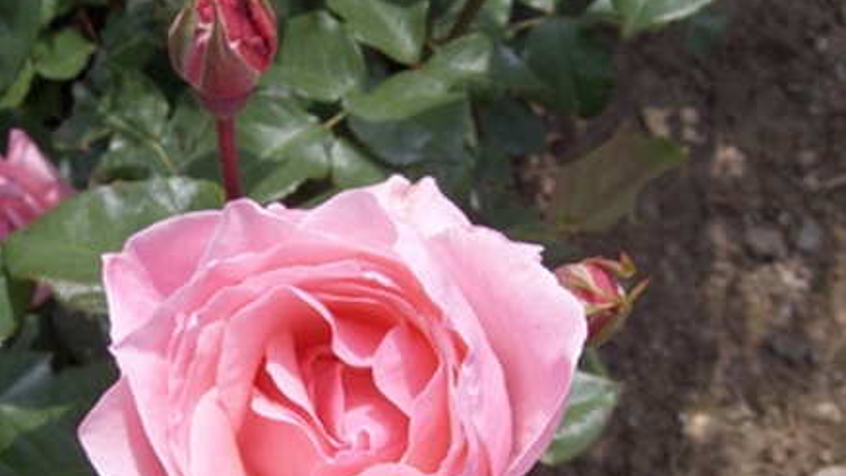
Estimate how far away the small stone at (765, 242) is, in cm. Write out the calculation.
Edges: (744, 242), (784, 242)
True size ~ 2.2 cm
Apparent size = 784 - 744 = 40 px
Focal length ~ 1630 px
Depth = focal length * true size / apparent size = 1630 * 2.2 / 40 = 89.7 cm
